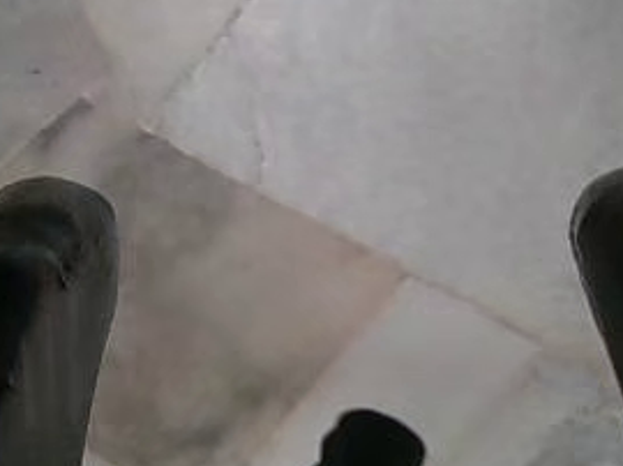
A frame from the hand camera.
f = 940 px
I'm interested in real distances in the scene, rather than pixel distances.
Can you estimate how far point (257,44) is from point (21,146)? 0.247 meters
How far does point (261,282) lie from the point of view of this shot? 0.783 meters
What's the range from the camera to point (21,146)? 0.815 meters
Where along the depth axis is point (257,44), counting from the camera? 0.707 meters
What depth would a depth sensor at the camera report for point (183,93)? 0.740 meters
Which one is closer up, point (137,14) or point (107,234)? Point (107,234)
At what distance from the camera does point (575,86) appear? 0.657 meters
